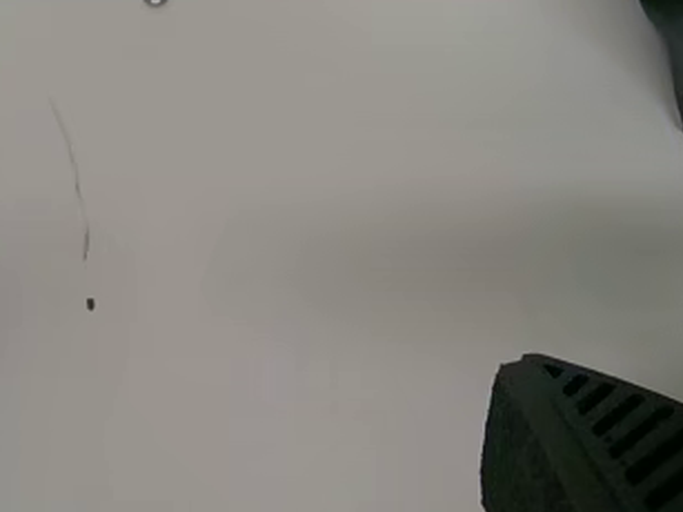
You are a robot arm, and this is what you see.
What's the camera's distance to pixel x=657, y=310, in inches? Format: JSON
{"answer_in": 19.5}
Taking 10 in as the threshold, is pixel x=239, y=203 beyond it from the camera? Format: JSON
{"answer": true}
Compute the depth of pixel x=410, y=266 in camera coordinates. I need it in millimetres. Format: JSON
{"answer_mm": 475}
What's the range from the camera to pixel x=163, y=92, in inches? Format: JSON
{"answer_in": 19.5}
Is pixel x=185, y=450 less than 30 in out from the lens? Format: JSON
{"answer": true}
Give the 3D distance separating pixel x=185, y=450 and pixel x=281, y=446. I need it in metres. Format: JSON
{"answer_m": 0.046}
